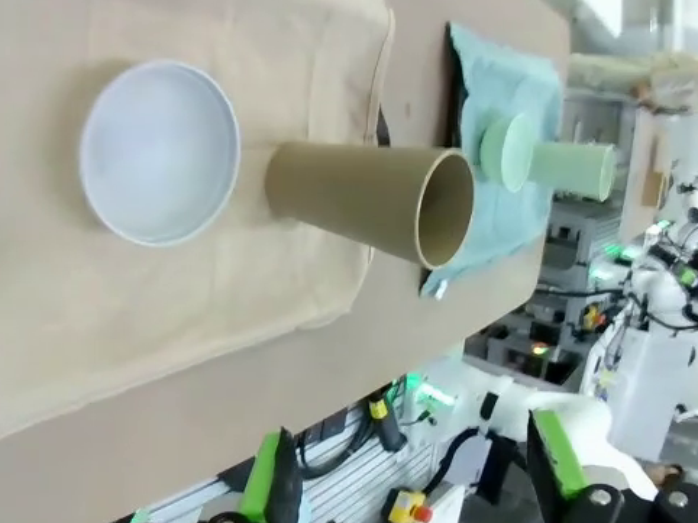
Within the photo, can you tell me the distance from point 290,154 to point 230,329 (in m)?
0.171

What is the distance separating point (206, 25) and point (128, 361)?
0.917 ft

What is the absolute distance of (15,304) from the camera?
1.006 feet

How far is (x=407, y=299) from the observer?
82.4 cm

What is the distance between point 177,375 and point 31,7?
333 mm

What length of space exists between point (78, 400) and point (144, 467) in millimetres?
115

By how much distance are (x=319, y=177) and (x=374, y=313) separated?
0.356 m

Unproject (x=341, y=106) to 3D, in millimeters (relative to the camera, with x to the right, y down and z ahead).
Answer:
(-9, -165, 544)

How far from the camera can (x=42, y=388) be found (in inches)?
13.28

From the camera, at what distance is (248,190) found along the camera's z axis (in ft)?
1.507

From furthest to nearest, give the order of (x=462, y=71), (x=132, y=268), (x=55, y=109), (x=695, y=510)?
1. (x=462, y=71)
2. (x=132, y=268)
3. (x=55, y=109)
4. (x=695, y=510)

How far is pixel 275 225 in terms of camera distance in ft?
1.612

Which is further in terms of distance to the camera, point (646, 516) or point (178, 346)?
point (178, 346)

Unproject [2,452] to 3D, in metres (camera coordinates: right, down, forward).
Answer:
(-0.262, 0.143, 0.317)

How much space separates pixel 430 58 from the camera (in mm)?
692

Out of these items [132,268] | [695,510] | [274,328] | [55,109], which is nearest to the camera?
[695,510]

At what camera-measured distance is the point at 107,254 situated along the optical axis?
367 mm

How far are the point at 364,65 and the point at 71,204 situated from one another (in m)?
0.352

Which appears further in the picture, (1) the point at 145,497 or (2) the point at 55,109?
(1) the point at 145,497

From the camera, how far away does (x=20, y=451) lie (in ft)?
1.088

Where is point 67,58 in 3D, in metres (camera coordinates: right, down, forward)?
(-0.189, -0.133, 0.298)

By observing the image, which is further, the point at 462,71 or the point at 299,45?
the point at 462,71

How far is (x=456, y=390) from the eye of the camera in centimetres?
105.9
